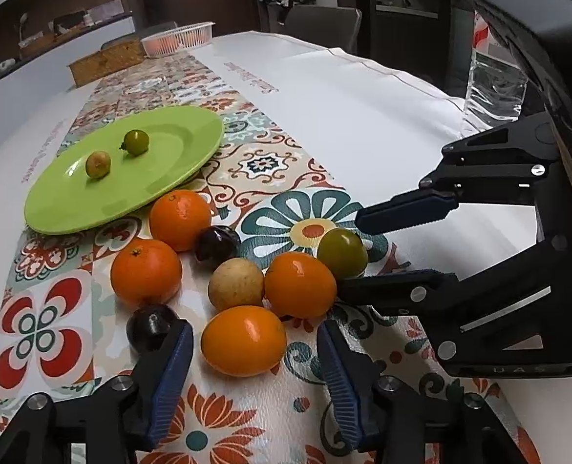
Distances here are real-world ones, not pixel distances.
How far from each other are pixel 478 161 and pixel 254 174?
0.166 meters

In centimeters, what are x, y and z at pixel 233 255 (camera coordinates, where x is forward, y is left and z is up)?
(16.3, 2.9, -1.3)

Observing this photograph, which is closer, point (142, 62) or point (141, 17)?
point (142, 62)

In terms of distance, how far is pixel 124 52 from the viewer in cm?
75.6

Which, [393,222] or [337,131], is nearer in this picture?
[393,222]

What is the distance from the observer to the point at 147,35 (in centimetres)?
97.5

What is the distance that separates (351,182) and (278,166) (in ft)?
0.202

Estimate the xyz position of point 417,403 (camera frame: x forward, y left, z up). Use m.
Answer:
(0.066, -0.037, -0.045)

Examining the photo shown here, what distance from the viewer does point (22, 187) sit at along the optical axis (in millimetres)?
287

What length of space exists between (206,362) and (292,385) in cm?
4.3

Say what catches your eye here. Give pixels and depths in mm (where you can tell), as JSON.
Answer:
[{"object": "plum", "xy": [152, 326], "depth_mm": 123}, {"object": "green plate", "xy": [141, 192]}, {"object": "table", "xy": [356, 80], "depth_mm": 423}, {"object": "green fruit", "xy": [342, 253], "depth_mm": 146}, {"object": "plastic basket", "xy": [178, 38], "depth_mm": 762}, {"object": "woven box", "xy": [107, 60], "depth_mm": 744}]

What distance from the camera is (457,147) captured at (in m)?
0.139

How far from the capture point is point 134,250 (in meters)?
0.141

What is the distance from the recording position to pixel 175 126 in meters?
0.303

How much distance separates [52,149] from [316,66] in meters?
0.479

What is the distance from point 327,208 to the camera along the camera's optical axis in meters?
0.204

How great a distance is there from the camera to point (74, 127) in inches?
16.35

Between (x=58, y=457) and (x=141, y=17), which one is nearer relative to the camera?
(x=58, y=457)
